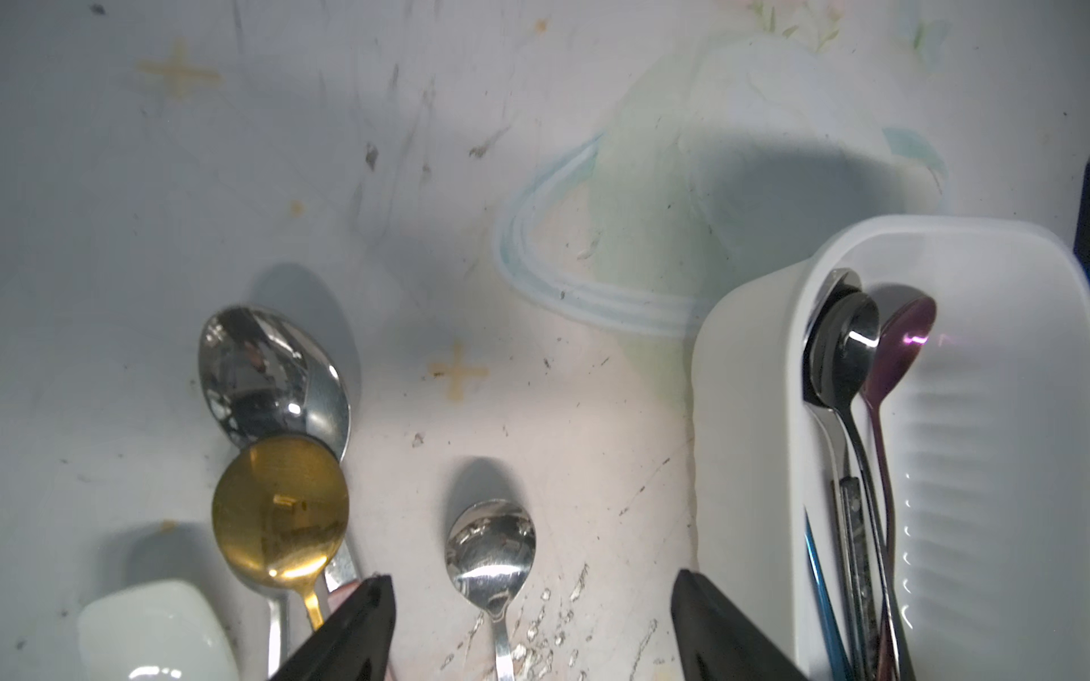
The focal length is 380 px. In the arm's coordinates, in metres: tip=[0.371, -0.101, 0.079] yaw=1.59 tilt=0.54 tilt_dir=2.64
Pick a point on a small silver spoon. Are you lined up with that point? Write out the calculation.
Small silver spoon: at (491, 545)
Going straight down, the gripper lands at: (498, 498)
Gap right in the picture ≈ -0.003 m
Gap up in the picture ≈ -0.015 m
Picture right, in the arm's axes = (cos(yaw), sin(yaw)) = (cos(1.59), sin(1.59)) = (-0.019, 1.000)
Picture up, in the arm's axes = (-sin(yaw), cos(yaw)) = (-1.000, -0.019)
Move = gap right * picture right + gap up * picture up = -0.003 * (-0.019, 1.000) + (-0.015) * (-1.000, -0.019) = (0.015, -0.003) m
Target = tip + move = (0.371, -0.101) + (0.015, -0.003) = (0.386, -0.104) m
Distance to move = sqrt(0.015^2 + (-0.003)^2) = 0.015 m
Lined up (within 0.02 m)? 0.015 < 0.02, so yes
